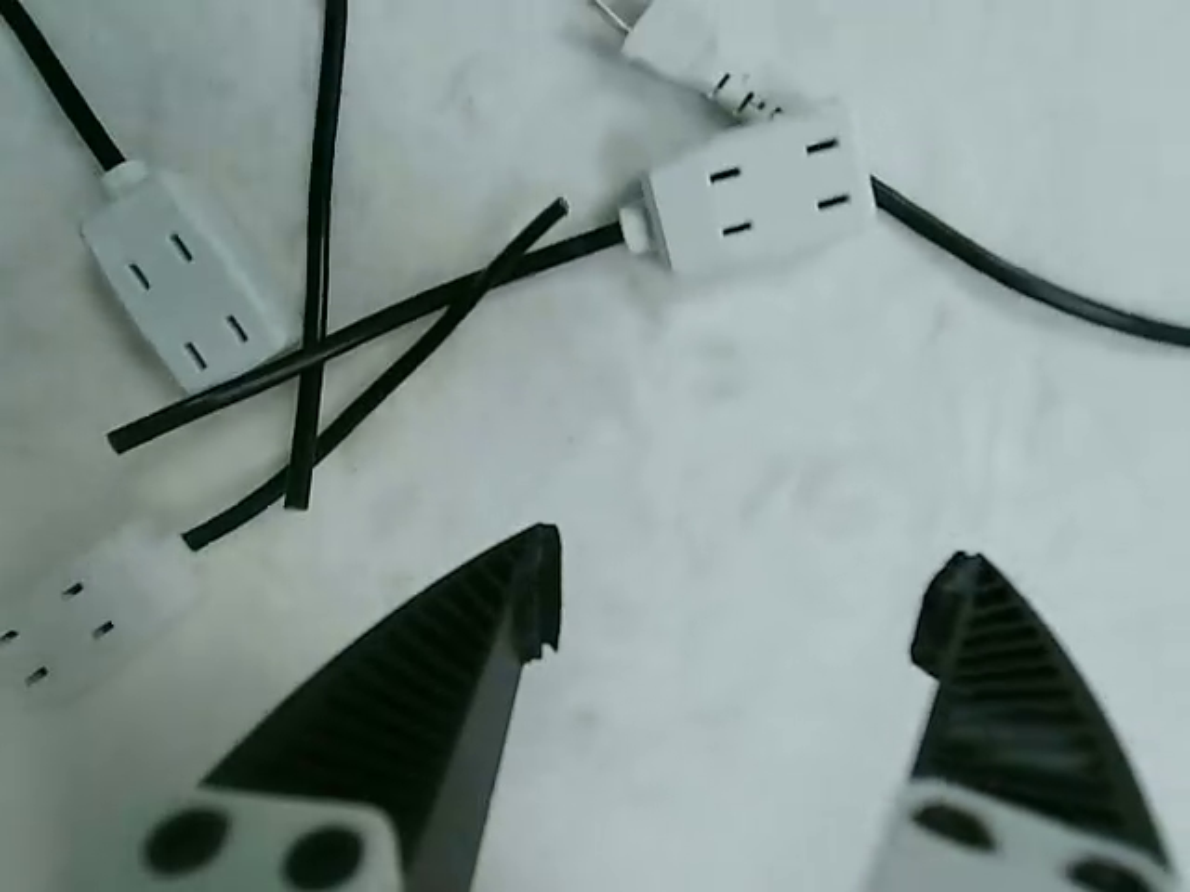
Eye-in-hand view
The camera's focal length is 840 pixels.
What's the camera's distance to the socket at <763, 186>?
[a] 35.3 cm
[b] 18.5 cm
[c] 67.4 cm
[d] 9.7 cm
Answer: [b]
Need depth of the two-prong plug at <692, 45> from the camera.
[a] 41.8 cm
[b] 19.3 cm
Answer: [b]
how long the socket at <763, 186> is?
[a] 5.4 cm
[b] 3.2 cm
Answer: [a]
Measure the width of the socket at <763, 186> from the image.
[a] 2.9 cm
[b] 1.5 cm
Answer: [a]
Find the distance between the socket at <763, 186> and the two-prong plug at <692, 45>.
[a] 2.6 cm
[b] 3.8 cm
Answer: [b]
